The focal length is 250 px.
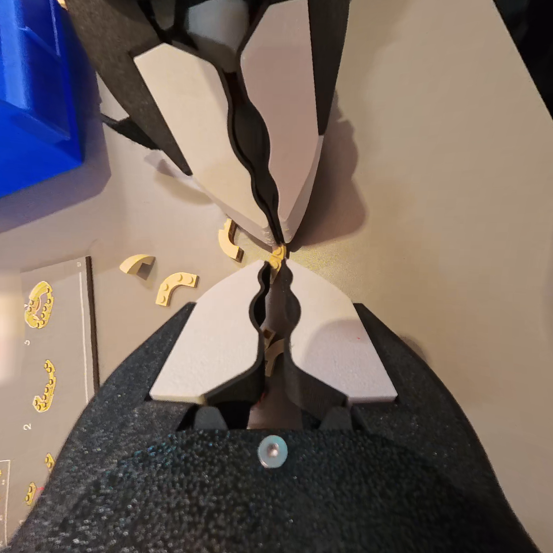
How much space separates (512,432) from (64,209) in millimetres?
315

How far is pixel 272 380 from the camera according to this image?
14.4 centimetres

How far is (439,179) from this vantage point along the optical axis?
0.475ft

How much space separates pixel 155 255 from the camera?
0.17 meters

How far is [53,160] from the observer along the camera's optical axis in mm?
179

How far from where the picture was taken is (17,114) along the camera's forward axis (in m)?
0.14

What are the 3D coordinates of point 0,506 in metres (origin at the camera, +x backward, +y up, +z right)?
(-0.157, -0.151, -0.181)

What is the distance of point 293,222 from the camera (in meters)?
0.13

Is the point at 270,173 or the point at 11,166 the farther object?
the point at 11,166

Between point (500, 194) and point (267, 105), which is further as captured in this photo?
point (500, 194)

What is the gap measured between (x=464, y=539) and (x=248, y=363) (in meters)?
0.05

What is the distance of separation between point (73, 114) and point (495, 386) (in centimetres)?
33.6

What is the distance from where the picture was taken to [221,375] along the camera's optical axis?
67 millimetres

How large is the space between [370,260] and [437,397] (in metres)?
0.09

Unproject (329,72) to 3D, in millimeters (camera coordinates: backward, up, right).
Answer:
(-94, 76, 20)

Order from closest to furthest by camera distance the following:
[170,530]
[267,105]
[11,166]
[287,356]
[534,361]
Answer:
[170,530]
[287,356]
[267,105]
[534,361]
[11,166]

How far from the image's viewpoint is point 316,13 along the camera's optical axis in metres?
0.09

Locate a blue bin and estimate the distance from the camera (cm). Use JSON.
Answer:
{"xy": [24, 100], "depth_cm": 14.1}
